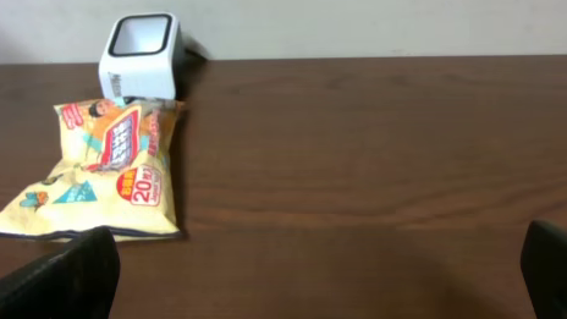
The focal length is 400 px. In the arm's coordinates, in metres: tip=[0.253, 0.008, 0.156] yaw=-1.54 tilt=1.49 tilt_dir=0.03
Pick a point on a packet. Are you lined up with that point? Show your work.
Packet: pixel (104, 188)
Where the gripper would land if it went straight down: below the picture
Gap right in the picture ≈ -0.165 m
Gap up in the picture ≈ 0.168 m
Picture right, in the arm's axes = (cos(yaw), sin(yaw)) = (cos(-1.54), sin(-1.54)) = (0.031, -1.000)
Picture up, in the arm's axes = (-sin(yaw), cos(yaw)) = (1.000, 0.031)
Move = gap right × picture right + gap up × picture up = -0.165 × (0.031, -1.000) + 0.168 × (1.000, 0.031) = (0.163, 0.170) m
New position = tip + move = (0.253, 0.008) + (0.163, 0.170) = (0.416, 0.178) m
Length of the move = √(0.163² + 0.170²) = 0.236 m
Lined up (within 0.02 m)? 0.236 ≥ 0.02, so no
